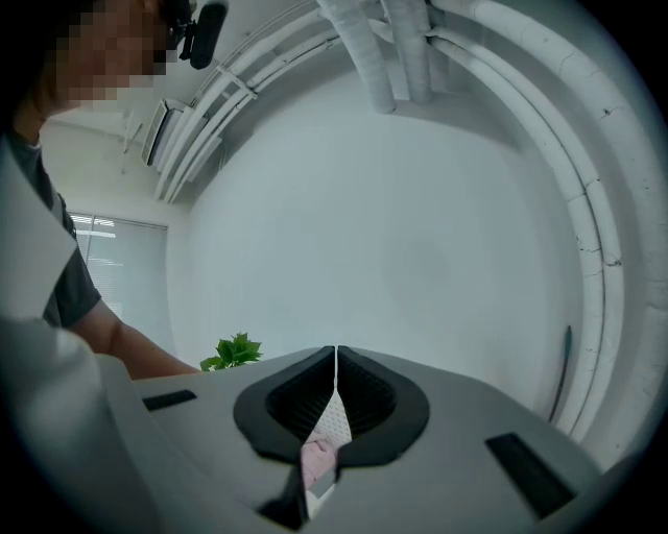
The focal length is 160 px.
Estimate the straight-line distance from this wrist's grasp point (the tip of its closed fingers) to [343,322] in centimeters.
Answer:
59.6

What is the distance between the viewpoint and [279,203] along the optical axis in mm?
873

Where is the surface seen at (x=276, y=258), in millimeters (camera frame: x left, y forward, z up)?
(339, 860, 48)

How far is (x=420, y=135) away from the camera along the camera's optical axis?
0.538m

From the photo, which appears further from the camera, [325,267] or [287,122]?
[287,122]

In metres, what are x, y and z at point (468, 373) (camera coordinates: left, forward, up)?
(-0.524, 0.443, -0.426)

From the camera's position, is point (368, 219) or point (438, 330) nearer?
point (438, 330)

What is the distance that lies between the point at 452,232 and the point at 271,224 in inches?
35.84

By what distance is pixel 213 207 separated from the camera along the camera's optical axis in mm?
1342

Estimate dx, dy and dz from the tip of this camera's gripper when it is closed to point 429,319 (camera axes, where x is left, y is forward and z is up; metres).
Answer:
(-0.356, 0.418, -0.145)

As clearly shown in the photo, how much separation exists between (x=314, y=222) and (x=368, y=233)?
27.8 centimetres

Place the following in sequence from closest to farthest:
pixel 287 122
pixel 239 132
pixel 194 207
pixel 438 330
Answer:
pixel 438 330 < pixel 287 122 < pixel 239 132 < pixel 194 207

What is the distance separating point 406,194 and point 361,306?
1.610ft

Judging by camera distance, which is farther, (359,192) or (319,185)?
(319,185)

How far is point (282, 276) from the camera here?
83.2cm

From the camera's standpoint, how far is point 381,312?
1.979 ft

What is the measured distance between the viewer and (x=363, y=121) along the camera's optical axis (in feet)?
2.156

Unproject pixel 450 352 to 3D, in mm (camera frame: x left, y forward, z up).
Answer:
(-435, 481, -326)

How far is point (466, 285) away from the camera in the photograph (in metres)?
0.472

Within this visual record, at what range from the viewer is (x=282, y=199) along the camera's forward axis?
2.833ft

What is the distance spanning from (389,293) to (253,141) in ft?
5.424

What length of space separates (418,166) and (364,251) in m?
0.430

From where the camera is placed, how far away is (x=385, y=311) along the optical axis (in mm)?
596

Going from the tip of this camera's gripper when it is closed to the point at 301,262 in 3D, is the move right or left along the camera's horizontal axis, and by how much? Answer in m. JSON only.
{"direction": "left", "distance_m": 0.168}

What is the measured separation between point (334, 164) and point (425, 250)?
60.0cm

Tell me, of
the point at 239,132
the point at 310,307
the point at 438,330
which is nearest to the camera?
the point at 438,330

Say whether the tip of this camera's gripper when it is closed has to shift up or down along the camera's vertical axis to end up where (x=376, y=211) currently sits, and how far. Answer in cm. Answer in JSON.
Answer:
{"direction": "up", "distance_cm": 28.3}
